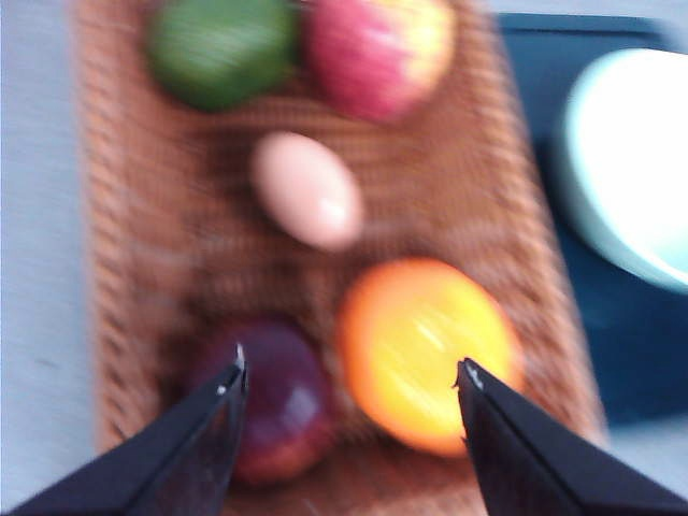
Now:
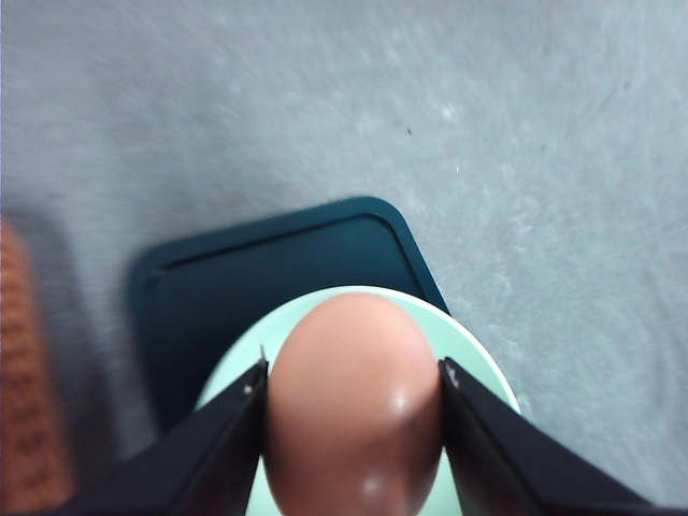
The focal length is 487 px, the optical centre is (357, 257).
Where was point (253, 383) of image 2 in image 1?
on the gripper
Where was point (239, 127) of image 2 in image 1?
out of view
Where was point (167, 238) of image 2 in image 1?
[508, 18]
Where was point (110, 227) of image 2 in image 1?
out of view
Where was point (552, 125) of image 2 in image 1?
out of view
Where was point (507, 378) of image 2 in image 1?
out of view
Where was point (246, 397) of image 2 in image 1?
on the gripper
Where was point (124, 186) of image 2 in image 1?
out of view
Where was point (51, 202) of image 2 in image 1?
out of view
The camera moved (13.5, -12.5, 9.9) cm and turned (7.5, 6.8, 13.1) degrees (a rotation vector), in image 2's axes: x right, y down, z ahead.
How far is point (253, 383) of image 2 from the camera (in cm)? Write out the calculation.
Same point in image 1: it moves with the camera, so can't triangulate
Estimated depth ≈ 11.3 cm
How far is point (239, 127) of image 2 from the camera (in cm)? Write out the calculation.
Same point in image 1: out of view, so can't triangulate
Estimated depth ≈ 32.1 cm
